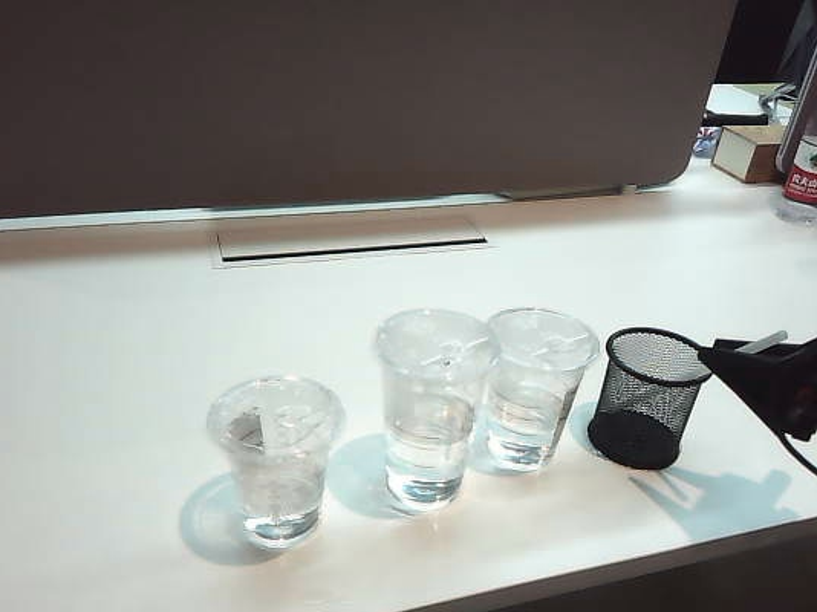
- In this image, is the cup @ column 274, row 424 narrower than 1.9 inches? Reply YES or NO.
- NO
